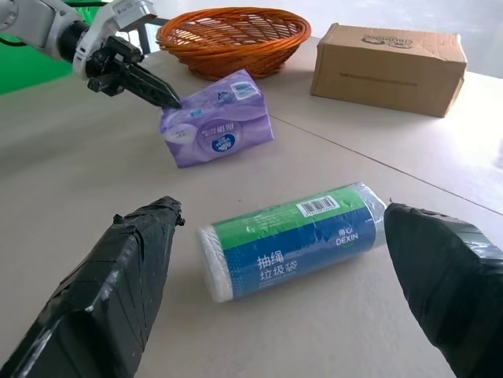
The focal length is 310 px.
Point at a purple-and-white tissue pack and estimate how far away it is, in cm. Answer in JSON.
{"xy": [222, 120], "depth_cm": 33.1}
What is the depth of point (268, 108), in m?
0.47
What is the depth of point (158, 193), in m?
0.33
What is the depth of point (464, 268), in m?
0.06
